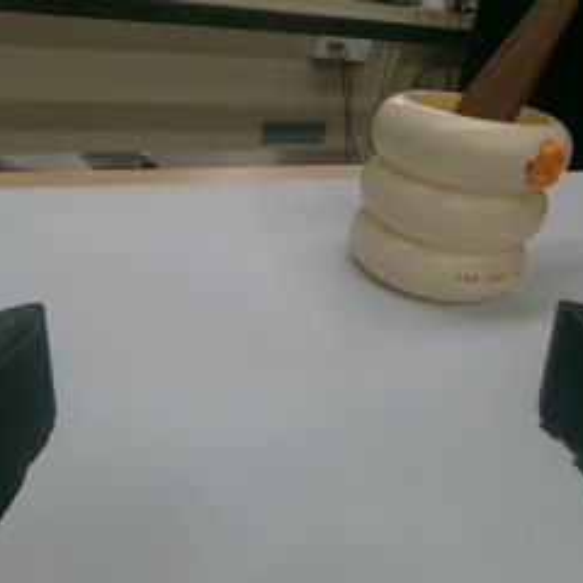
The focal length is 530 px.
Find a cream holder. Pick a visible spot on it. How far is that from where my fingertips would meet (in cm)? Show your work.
Where the fingertips would meet: pixel (284, 326), depth ≈ 11.4 cm
Cream holder: pixel (457, 176), depth ≈ 25.8 cm
Ahead = object depth - fingertip depth = 25.8 - 11.4 = 14.4 cm
Right of the fingertips ≈ 9.8 cm
Down from the fingertips ≈ -6.4 cm
Total distance = √(ahead² + right² + down²) = √(14.4² + 9.8² + (-6.4)²) = 18.6 cm
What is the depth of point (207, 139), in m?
1.512
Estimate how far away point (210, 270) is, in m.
0.303
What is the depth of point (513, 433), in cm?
21.1
